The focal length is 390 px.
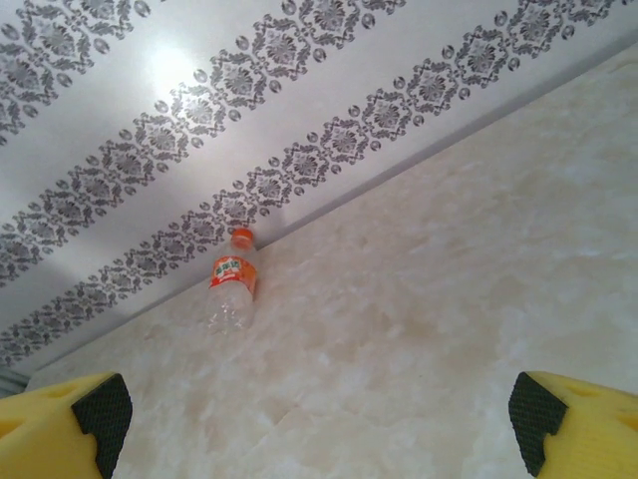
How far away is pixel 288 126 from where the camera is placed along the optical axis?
1.548 feet

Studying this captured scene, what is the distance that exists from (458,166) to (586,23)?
197mm

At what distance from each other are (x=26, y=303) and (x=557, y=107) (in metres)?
0.82

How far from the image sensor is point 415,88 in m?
0.45

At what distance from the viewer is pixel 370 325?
0.39 meters

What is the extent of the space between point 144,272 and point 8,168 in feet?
0.74

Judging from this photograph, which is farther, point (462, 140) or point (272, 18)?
point (462, 140)

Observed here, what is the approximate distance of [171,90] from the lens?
0.43 meters

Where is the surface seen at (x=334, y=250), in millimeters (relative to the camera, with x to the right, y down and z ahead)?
(19, 9, 488)

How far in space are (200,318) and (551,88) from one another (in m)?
0.54

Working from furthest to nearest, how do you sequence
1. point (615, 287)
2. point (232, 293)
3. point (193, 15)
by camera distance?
point (232, 293)
point (193, 15)
point (615, 287)

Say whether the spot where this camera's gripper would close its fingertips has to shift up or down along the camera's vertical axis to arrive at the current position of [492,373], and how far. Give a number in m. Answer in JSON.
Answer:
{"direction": "down", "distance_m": 0.065}

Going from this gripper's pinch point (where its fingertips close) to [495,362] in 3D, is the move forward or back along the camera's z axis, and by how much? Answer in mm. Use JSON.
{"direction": "forward", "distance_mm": 213}

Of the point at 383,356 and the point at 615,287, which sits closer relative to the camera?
the point at 615,287

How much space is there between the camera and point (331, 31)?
405 millimetres

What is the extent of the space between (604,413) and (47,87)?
52.8 cm

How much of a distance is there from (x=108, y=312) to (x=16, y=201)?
24.4 centimetres

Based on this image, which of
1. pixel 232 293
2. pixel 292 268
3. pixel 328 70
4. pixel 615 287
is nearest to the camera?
pixel 615 287

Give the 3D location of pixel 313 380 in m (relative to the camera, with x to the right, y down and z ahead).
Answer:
(-0.006, 0.137, 0.392)

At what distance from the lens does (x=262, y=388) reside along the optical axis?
42.2cm

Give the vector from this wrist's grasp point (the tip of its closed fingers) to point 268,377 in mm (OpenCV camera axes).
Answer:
(-56, 110, 333)

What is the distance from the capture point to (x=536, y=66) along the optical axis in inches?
17.55

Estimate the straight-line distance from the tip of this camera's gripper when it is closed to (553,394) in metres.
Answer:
0.05

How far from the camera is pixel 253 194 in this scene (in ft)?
1.75

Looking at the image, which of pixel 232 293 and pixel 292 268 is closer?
pixel 232 293

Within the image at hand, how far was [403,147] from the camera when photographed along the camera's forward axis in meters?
0.50

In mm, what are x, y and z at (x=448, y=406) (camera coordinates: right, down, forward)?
(101, 128, 306)
